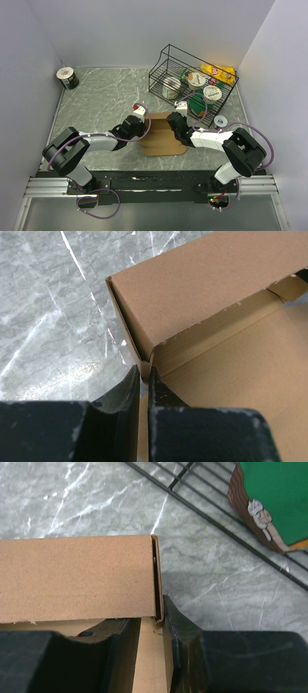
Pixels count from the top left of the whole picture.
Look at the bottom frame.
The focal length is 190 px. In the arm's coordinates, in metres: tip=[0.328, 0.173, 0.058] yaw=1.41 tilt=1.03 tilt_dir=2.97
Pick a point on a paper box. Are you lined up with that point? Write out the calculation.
Paper box: pixel (77, 577)
Where the gripper would land if lowered vertically: (151, 599)
Offset right in the image ≈ -0.039 m
Offset up in the image ≈ 0.010 m
Image right, in the arm's axes = (cos(yaw), sin(yaw)) = (cos(1.41), sin(1.41)) = (0.160, 0.987)
Image up, in the arm's axes = (-sin(yaw), cos(yaw)) = (-0.987, 0.160)
Move = offset right × image right + offset up × image up = -0.039 × (0.160, 0.987) + 0.010 × (-0.987, 0.160) = (-0.016, -0.037) m
Target = tip + move = (0.328, 0.173) + (-0.016, -0.037) = (0.312, 0.136) m
Length of the move = √((-0.016)² + (-0.037)²) = 0.040 m
Lined up (within 0.02 m)? 0.040 ≥ 0.02, so no
